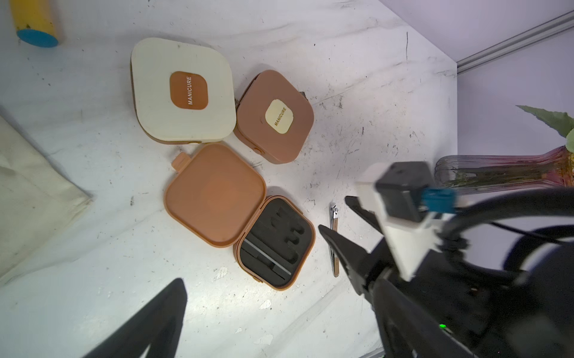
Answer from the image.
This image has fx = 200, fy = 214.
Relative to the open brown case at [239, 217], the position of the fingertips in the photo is lower.
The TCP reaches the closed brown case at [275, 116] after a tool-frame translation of 1.0 cm left, 3.0 cm up and 23.2 cm forward.
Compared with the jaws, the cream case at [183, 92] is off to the left.
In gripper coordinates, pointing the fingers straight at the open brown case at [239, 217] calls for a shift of 5.9 cm left and 8.1 cm down.
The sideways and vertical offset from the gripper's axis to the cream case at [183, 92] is 11.3 cm left and 6.5 cm up.
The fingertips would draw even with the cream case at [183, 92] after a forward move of 18.5 cm.
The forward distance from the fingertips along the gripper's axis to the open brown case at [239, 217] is 15.7 cm.
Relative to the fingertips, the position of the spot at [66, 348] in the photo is lower.
